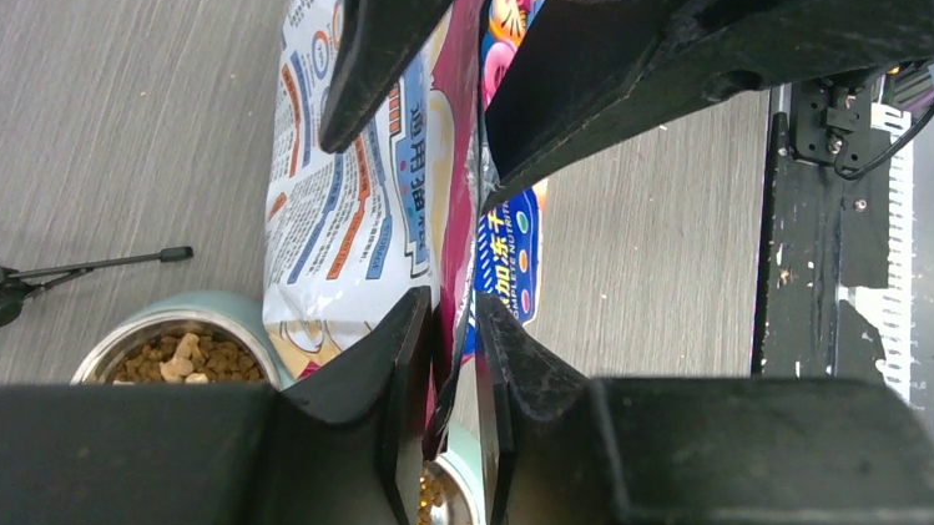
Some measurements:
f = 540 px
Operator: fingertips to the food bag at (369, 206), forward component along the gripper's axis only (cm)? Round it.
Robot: 7
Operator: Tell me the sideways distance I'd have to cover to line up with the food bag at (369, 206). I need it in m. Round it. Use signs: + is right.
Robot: -0.03
